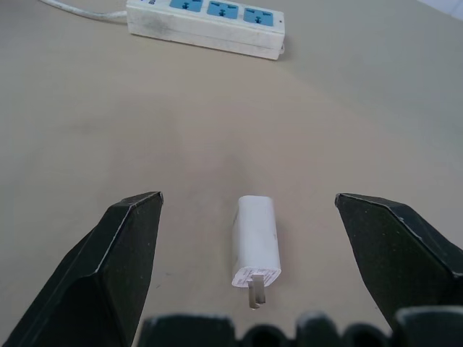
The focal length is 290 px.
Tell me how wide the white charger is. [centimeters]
2.7 cm
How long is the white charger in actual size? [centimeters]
6.7 cm
